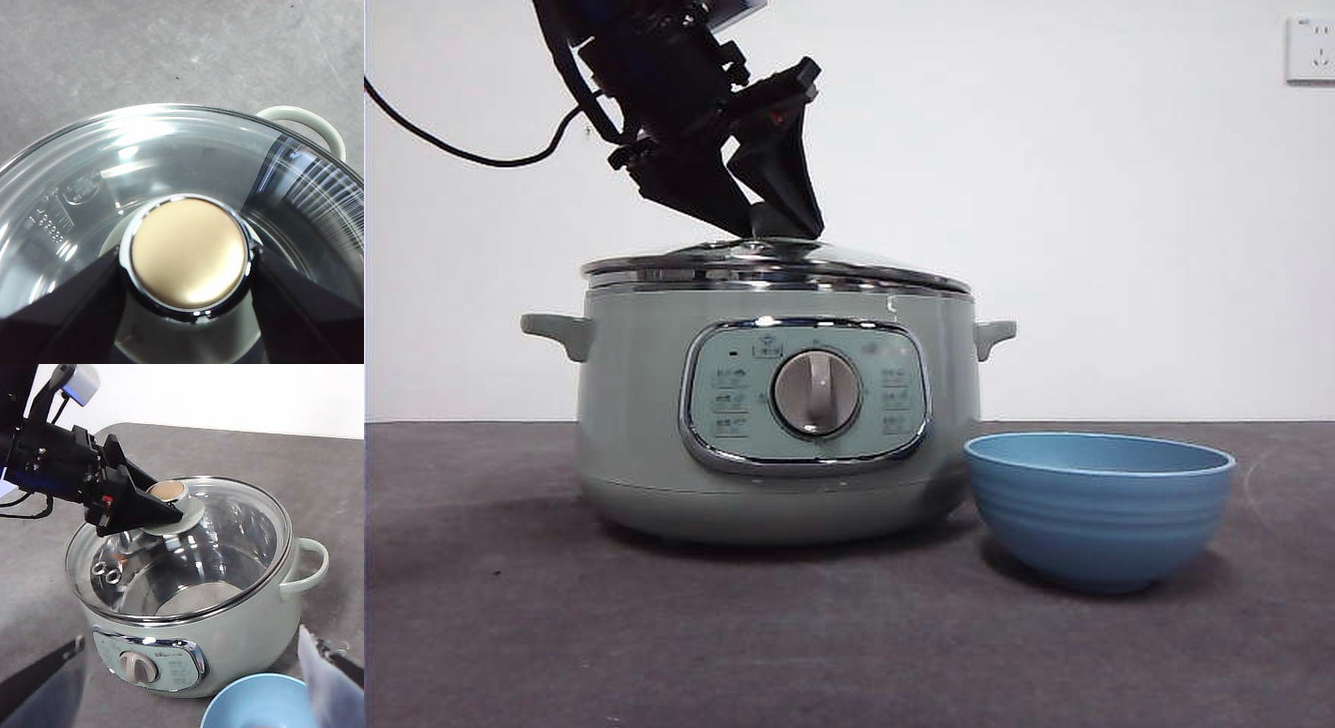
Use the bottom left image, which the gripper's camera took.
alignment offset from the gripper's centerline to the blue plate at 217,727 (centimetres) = 2.0 to the right, 20.5 down
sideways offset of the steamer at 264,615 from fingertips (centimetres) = 6.3 to the right
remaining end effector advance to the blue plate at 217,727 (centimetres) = 19.2
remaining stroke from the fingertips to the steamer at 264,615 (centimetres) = 23.1
